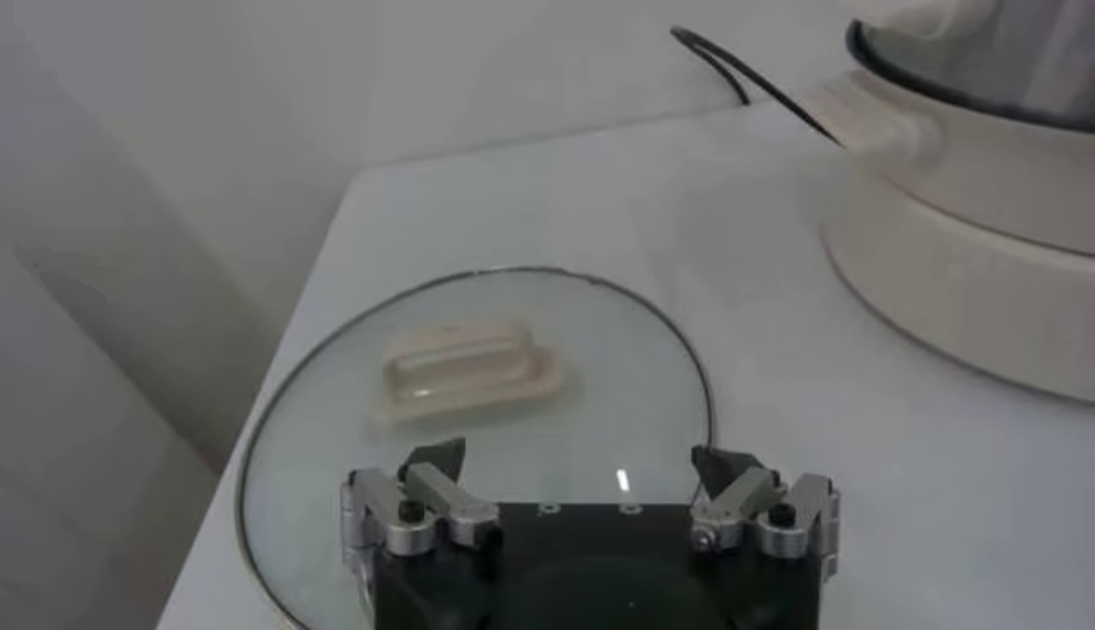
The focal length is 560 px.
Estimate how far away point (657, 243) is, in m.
0.436
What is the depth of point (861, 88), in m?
0.287
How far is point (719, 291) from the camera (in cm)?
38.4
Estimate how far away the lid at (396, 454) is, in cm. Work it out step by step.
Real size ≈ 26.8 cm
Opposite edges: (238, 516), (686, 342)
Size in pixels = √((686 - 238)² + (516 - 342)²) = 481 px
Distance = focal length × real size / size in pixels = 560 × 26.8 / 481 = 31.2 cm
